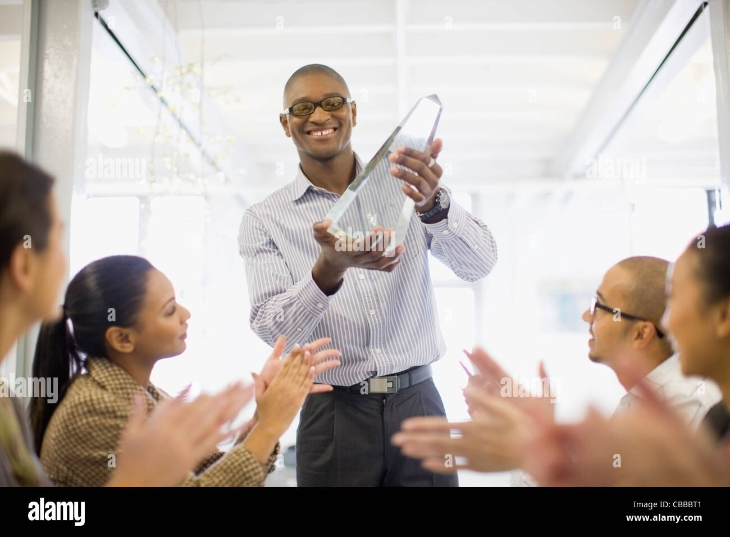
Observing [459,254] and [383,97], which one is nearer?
[459,254]

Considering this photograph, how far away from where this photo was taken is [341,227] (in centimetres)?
118

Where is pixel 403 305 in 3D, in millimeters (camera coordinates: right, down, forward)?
(96, 92, 1653)

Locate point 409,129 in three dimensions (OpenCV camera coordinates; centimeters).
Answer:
(8, -26, 122)

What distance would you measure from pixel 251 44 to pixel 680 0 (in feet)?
7.72

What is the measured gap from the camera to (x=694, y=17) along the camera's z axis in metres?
2.91

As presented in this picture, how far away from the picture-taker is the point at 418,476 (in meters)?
1.45

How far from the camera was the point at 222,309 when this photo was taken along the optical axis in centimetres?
700

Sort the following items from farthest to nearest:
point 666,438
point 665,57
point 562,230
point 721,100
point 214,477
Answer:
point 562,230
point 665,57
point 721,100
point 214,477
point 666,438

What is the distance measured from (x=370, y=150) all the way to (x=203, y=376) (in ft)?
8.96

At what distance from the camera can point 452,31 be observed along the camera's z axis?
12.9 ft

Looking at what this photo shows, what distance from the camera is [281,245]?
171 centimetres

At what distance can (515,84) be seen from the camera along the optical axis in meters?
4.61

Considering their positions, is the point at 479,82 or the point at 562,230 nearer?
the point at 479,82

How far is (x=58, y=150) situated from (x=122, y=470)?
1.80m

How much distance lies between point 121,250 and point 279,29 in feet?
6.73

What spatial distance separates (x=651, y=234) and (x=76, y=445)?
6.75 metres

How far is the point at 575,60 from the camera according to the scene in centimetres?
436

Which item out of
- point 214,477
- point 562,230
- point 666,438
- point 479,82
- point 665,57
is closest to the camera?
point 666,438

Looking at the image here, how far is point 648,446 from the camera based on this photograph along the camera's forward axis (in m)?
0.64

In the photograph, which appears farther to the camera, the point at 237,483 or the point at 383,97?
the point at 383,97

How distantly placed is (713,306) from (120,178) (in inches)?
235

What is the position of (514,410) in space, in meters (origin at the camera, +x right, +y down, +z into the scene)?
(0.17, 0.16, 0.74)
